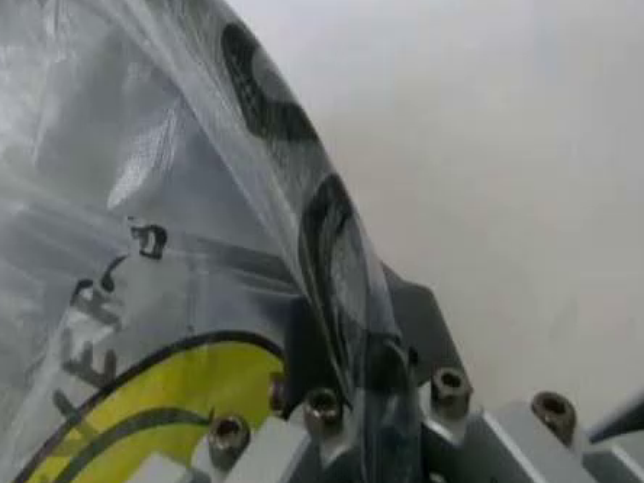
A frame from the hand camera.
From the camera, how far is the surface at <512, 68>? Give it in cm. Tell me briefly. I'd say 34.7 cm.
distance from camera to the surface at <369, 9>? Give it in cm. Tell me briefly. 32.1 cm, roughly.
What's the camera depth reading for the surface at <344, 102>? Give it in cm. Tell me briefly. Estimated at 33.3 cm.
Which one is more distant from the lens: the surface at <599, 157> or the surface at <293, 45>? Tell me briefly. The surface at <599, 157> is the farther one.
